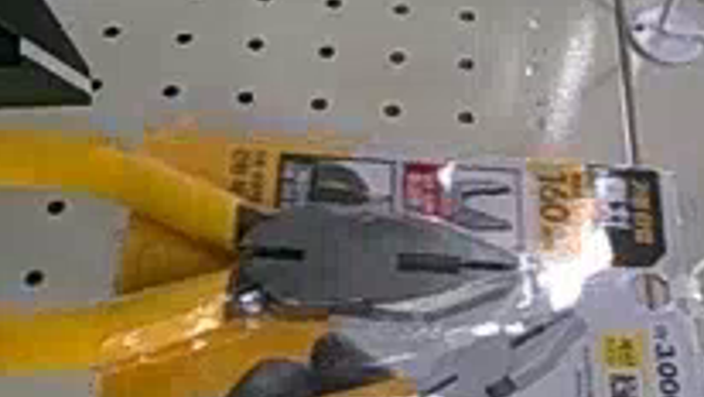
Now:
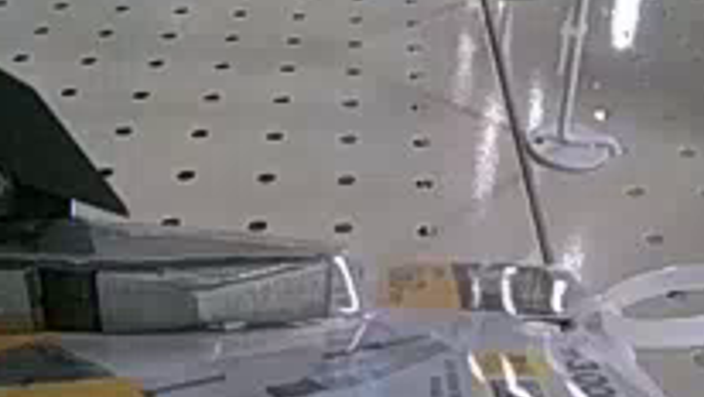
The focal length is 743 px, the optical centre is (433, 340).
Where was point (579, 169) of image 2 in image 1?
[673, 62]
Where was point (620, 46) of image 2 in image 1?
out of view
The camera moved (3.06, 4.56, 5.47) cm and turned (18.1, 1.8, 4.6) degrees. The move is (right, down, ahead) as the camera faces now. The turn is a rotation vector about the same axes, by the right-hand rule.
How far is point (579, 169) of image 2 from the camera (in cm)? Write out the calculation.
Match in image 1: (673, 62)
Lens distortion: small
Without the rotation = (673, 62) rotated by (-18.1, -1.8, -4.6) degrees = (620, 294)
Disparity in y = 294 - 169 = 125 px
Pixels from centre = 294 - 340 = -46 px
Depth = (focal length × move down - pixels from centre × move ahead) / disparity = (743 × 4.56 - (-46) × 5.47) / 125 = (3388.08 - (-251.62)) / 125 = 3639.7 / 125 = 29.1 cm
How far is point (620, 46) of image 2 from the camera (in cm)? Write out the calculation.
Match in image 1: out of view, so can't triangulate
Depth ≈ 37.6 cm
